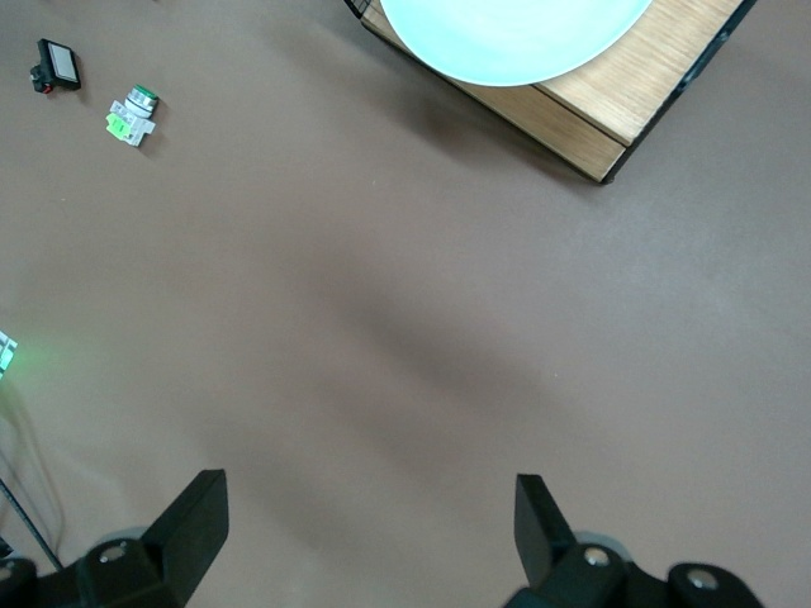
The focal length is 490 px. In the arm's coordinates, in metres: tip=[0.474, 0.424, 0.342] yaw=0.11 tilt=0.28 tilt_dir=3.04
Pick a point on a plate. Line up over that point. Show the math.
Plate: pixel (508, 43)
Going straight down, the gripper lands at: (488, 344)
Error right in the image ≈ 0.033 m
Error up in the image ≈ 0.219 m
Image right, in the arm's axes = (cos(yaw), sin(yaw)) = (cos(0.11), sin(0.11)) = (0.994, 0.110)
Image up, in the arm's axes = (-sin(yaw), cos(yaw)) = (-0.110, 0.994)
Move = error right × image right + error up × image up = 0.033 × (0.994, 0.110) + 0.219 × (-0.110, 0.994) = (0.009, 0.221) m
Target = tip + move = (0.474, 0.424) + (0.009, 0.221) = (0.483, 0.645) m
Distance to move = √(0.009² + 0.221²) = 0.221 m
Lined up already (within 0.02 m)? 0.221 ≥ 0.02, so no
